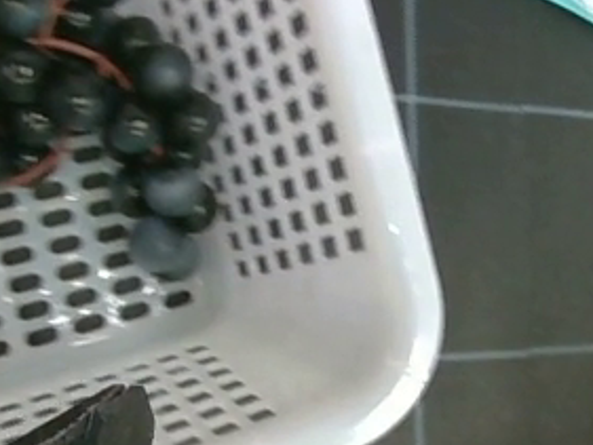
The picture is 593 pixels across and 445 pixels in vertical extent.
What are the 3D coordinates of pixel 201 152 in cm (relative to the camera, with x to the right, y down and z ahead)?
(-2.9, -2.2, 27.5)

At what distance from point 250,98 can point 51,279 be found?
9.4 centimetres

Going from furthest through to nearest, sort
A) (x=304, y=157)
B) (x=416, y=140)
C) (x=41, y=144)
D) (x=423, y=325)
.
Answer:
(x=416, y=140), (x=41, y=144), (x=304, y=157), (x=423, y=325)

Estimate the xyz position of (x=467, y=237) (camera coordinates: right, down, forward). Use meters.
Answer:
(0.073, 0.006, 0.347)

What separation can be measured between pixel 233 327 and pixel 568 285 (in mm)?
158

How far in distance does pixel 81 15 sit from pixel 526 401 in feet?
0.751

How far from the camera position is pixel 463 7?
14.12 inches

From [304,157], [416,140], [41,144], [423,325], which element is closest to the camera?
[423,325]

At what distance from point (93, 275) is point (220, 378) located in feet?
0.231

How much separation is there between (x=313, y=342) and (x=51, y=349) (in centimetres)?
9.8

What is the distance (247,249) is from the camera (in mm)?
286

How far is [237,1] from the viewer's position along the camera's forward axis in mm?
257

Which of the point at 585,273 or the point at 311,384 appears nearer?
the point at 311,384

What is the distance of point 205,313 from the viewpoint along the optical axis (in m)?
0.304

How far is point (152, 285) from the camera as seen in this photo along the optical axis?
302mm

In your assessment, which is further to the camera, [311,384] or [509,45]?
[509,45]

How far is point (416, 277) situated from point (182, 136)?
0.301 ft

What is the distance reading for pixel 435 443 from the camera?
1.087ft

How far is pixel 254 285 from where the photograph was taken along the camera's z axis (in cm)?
28.4

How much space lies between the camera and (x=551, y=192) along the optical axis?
0.362 metres

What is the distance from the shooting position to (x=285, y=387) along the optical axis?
233 millimetres

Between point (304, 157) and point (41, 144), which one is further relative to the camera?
point (41, 144)

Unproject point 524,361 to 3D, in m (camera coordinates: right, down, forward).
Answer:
(0.099, 0.060, 0.348)
